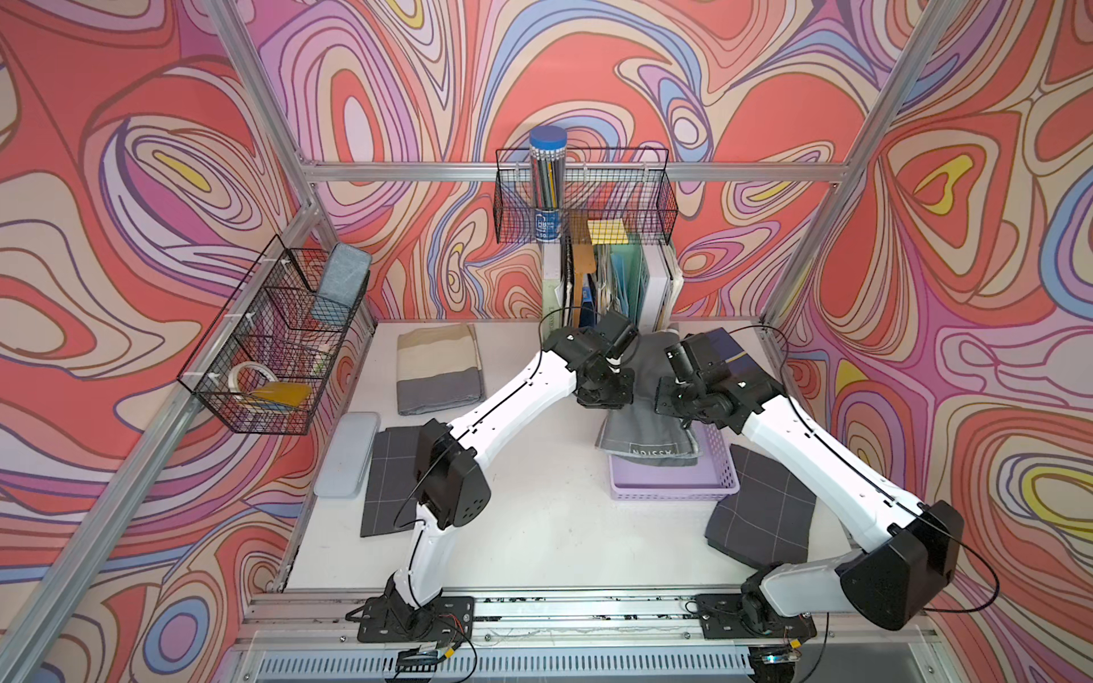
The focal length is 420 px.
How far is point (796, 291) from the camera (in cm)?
114.1
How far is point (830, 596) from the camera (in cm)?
52.1
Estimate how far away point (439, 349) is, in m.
1.145
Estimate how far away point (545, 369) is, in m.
0.564
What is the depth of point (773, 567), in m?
0.678
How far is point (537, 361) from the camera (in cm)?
57.0
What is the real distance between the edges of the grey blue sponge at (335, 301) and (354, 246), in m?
0.115
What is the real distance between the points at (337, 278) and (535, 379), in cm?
51.4
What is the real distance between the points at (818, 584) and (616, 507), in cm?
40.7
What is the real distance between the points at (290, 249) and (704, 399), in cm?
81.8
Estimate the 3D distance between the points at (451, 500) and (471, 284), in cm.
77.6
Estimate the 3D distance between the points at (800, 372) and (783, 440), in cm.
75.7
